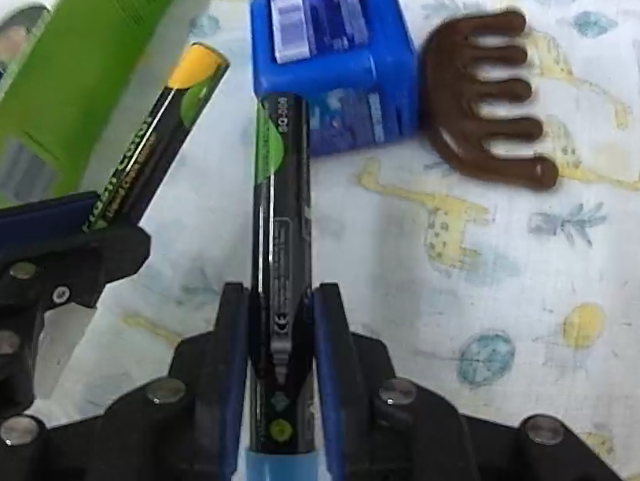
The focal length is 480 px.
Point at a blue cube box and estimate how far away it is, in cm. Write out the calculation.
Location: (332, 72)
Edges: (253, 83), (414, 48)
Size in the image = √((414 − 253)² + (83 − 48)²) = 165 px
Physical size ≈ 5.6 cm
Distance = focal length × physical size / size in the image = 480 × 5.6 / 165 = 16.3 cm
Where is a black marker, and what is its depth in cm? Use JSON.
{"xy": [280, 229], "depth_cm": 12.7}
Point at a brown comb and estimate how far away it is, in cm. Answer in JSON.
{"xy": [448, 103], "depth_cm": 18.6}
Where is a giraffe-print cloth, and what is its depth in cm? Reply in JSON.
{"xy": [636, 293], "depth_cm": 14.3}
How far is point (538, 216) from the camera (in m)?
0.167
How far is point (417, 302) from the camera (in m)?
0.167
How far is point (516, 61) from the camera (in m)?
0.192
